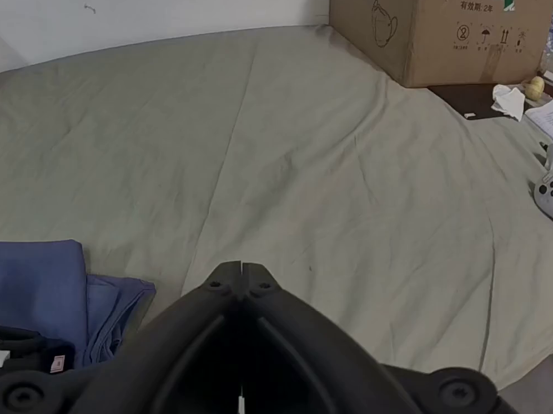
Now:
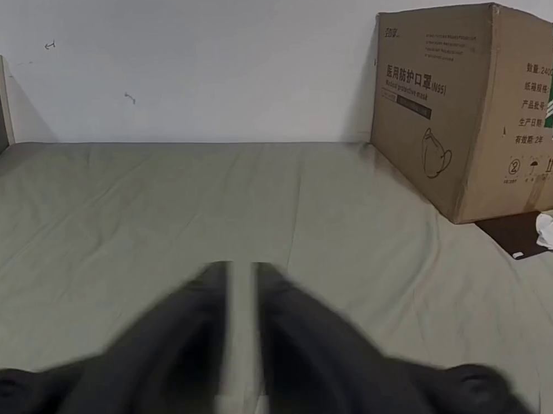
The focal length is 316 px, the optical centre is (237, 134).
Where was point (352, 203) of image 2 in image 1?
[303, 72]
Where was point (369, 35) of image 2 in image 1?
out of view
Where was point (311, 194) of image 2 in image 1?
[263, 67]
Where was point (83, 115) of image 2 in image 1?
[48, 34]
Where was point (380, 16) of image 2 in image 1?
out of view
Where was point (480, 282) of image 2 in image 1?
[427, 135]
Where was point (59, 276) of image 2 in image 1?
[33, 164]
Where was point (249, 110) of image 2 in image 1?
[204, 2]
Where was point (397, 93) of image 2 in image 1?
out of view
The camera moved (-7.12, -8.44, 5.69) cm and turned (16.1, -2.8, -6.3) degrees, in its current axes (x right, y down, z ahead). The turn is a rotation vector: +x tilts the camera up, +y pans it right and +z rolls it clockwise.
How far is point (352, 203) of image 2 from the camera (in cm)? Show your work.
In image 1: (303, 72)
Lens distortion: too large to triangulate
Depth ~ 72.2 cm
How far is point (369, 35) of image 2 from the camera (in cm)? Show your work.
In image 1: out of view, so can't triangulate
Depth ~ 107.7 cm
